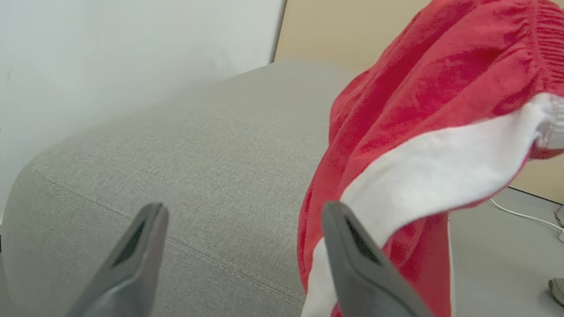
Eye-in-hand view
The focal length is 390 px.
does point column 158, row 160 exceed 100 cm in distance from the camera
Nope
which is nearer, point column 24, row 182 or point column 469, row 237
point column 24, row 182
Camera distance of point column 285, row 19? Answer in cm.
156.8
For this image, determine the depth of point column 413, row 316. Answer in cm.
7.1
